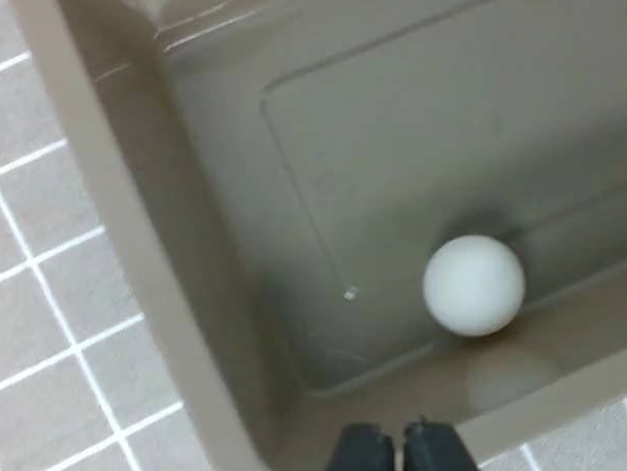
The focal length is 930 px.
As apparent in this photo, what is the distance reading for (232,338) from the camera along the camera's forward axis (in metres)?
0.33

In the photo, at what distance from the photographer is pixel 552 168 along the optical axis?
0.39 meters

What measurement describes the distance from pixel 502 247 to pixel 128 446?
168mm

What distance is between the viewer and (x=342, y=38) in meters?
0.40

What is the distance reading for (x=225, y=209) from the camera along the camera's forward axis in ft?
1.27

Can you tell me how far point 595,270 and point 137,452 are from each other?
20.3cm

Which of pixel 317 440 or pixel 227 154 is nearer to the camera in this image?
pixel 317 440

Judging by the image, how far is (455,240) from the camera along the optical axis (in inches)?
14.08

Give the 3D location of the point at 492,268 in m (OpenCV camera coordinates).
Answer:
(0.068, 0.012, 0.348)

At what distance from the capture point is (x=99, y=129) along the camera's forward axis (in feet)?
0.99

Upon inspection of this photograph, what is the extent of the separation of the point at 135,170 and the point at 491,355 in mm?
150

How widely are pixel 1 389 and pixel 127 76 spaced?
13.5 cm

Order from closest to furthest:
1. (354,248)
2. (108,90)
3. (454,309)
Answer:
1. (108,90)
2. (454,309)
3. (354,248)

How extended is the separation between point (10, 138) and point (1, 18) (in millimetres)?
51

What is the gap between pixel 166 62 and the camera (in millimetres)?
395

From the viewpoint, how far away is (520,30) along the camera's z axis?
40.1 centimetres

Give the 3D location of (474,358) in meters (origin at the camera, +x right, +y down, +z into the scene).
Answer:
(0.063, 0.048, 0.358)

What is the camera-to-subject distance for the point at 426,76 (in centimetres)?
39.8

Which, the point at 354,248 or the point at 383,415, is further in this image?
the point at 354,248

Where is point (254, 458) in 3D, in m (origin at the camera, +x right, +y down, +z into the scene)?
(-0.018, 0.069, 0.287)

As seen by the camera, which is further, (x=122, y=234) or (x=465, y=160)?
(x=465, y=160)

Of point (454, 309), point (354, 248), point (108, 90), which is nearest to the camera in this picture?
point (108, 90)

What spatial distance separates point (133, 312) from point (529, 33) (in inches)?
8.08
